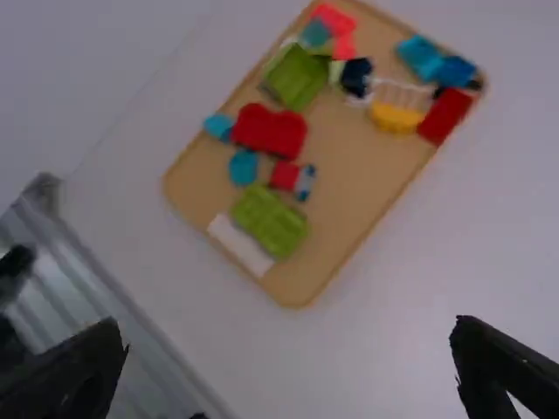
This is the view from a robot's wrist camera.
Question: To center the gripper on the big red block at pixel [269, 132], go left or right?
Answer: Looks like left.

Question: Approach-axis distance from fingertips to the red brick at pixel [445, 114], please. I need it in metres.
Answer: Roughly 0.34m ahead of the tips.

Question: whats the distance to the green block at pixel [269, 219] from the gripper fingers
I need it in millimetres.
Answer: The fingertips are 321mm from the green block at pixel [269, 219].

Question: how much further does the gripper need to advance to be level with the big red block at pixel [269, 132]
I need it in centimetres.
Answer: Approx. 36cm.

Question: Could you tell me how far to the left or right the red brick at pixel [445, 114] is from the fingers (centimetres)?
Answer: 19cm to the right, roughly.

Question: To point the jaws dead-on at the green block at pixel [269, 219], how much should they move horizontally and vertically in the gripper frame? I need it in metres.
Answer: The alignment correction needed for the green block at pixel [269, 219] in the gripper's frame is 0.02m to the left and 0.12m down.

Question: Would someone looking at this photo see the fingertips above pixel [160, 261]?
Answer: No.

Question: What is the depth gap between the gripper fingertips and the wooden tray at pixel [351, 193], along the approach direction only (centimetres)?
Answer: 32cm from the fingertips.

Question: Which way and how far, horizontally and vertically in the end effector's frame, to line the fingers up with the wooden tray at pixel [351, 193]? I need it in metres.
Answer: In the gripper's own frame, pointing the fingers straight at the wooden tray at pixel [351, 193] calls for a shift of 0.08m to the right and 0.09m down.

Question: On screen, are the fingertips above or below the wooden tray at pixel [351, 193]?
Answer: The fingertips appear below the wooden tray at pixel [351, 193] in the picture.

